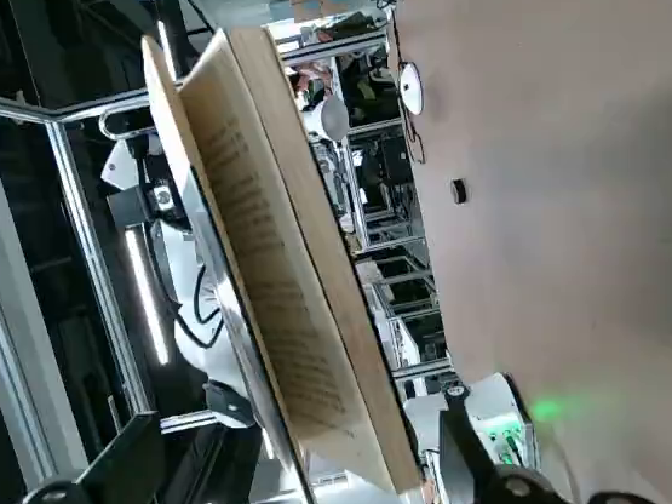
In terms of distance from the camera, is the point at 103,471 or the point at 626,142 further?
the point at 626,142

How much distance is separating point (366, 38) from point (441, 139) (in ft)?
1.941

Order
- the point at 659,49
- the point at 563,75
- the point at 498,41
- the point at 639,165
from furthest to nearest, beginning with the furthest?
the point at 498,41 > the point at 563,75 > the point at 639,165 > the point at 659,49

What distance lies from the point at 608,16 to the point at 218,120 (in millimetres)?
459

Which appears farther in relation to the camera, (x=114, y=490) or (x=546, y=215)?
(x=546, y=215)

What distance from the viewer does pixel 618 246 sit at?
52.8cm

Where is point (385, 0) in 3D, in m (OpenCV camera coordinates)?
(0.138, -0.703, 1.299)

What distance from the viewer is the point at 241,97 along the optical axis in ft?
0.518

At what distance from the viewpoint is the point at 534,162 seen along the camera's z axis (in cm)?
68.7

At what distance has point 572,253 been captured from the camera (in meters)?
0.635

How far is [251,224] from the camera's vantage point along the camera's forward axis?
0.185m

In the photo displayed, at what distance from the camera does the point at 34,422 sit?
1.141 meters

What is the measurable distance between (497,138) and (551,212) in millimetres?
199

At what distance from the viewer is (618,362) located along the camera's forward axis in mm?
579

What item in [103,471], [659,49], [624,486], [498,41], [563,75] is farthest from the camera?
[498,41]

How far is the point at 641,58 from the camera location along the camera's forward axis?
430 millimetres

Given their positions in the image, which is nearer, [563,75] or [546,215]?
[563,75]

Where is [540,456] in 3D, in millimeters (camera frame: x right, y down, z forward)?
(406, 405, 933)

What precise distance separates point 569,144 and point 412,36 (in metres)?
0.780

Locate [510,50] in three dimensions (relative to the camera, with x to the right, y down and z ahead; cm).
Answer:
(25.5, -29.6, 68.4)

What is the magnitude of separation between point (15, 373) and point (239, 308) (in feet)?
4.013

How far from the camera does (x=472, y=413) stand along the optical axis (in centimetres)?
99.6

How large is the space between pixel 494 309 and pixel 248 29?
0.976 metres
